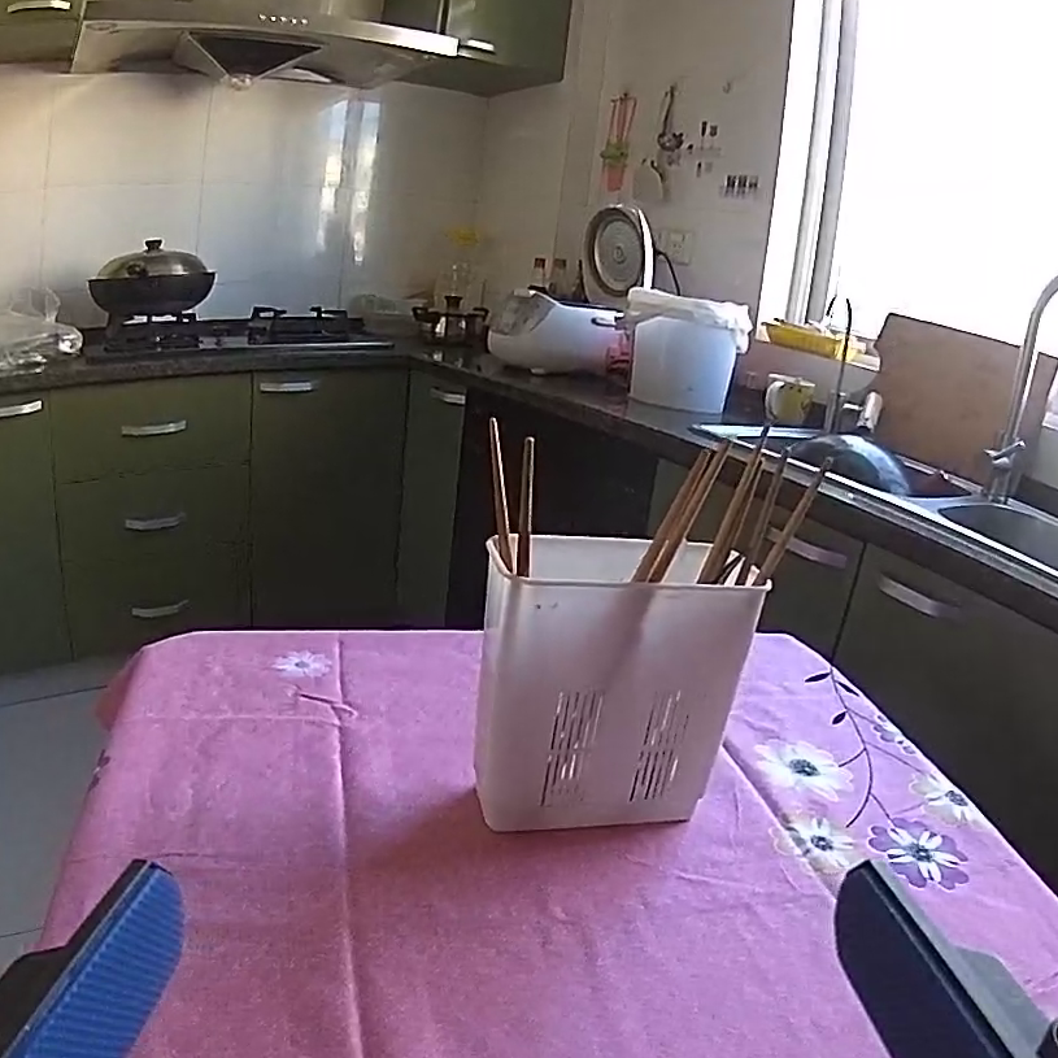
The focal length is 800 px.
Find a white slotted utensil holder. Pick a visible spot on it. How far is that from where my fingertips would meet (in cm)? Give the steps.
Where the fingertips would meet: pixel (505, 857), depth ~ 13.1 cm
White slotted utensil holder: pixel (619, 683), depth ~ 40.6 cm
Ahead = object depth - fingertip depth = 40.6 - 13.1 = 27.5 cm
Right of the fingertips ~ 5.8 cm
Down from the fingertips ~ -1.7 cm
Distance = sqrt(ahead**2 + right**2 + down**2) = sqrt(27.5**2 + 5.8**2 + (-1.7)**2) = 28.2 cm
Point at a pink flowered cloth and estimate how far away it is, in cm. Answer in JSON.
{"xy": [516, 1033], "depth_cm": 31.9}
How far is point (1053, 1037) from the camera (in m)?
0.063
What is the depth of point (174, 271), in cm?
160.4
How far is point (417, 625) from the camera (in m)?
2.085
